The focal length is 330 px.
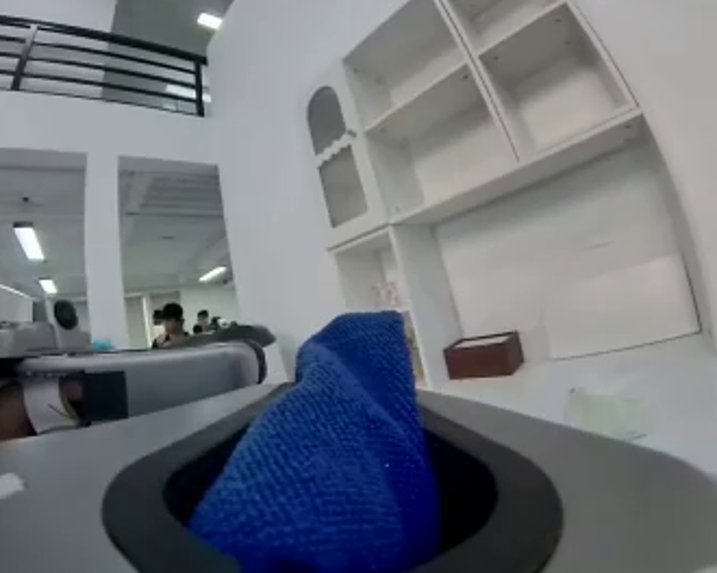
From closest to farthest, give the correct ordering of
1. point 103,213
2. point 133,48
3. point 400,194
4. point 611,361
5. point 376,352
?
point 376,352 → point 611,361 → point 400,194 → point 103,213 → point 133,48

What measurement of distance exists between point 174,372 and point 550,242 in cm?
101.3

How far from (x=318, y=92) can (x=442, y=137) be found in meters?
0.51

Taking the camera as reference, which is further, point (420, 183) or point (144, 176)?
point (144, 176)

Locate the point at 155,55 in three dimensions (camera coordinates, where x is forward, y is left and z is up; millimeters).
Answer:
(2308, 1966, 2139)

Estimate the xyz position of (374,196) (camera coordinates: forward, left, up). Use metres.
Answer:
(0.990, -0.053, 0.277)

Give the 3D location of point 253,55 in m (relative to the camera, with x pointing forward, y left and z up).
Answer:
(1.861, 0.742, 1.597)

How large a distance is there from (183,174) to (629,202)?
279.4 cm

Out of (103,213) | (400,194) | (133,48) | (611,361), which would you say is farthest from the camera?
(133,48)

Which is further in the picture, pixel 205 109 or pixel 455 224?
pixel 205 109

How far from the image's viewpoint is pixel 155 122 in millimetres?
2025

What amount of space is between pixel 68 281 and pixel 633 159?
19.283ft

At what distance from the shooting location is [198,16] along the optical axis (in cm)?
290.4

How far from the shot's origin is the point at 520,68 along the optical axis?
776 millimetres

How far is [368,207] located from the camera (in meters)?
1.01

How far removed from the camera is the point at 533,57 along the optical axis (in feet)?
2.39

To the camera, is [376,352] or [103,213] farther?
[103,213]

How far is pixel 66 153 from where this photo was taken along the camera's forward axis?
5.233 ft

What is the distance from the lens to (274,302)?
1.93m

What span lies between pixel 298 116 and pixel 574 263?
112.9 centimetres

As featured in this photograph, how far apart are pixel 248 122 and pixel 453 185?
1.58 metres

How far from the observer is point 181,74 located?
2.46 metres

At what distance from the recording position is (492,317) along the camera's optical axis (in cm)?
105.2
